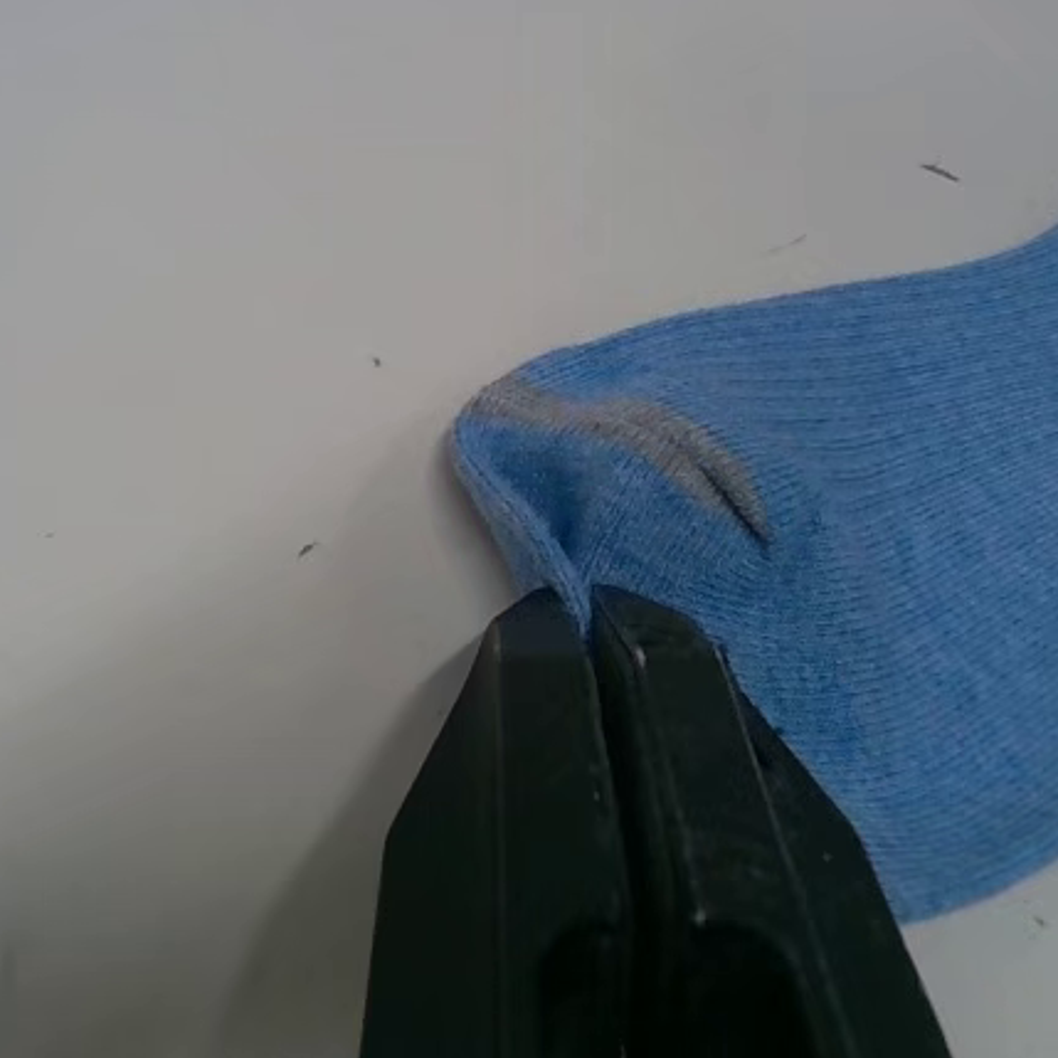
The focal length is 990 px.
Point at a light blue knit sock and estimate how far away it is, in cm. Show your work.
Pixel: (965, 501)
Edges: (847, 288), (1053, 856)
Size in pixels = sqrt((1053 - 847)^2 + (856 - 288)^2) = 604 px
True size ≈ 7.5 cm
Distance = focal length * true size / size in pixels = 990 * 7.5 / 604 = 12.3 cm
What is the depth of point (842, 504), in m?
0.112
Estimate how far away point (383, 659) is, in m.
0.101
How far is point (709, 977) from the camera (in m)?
0.057
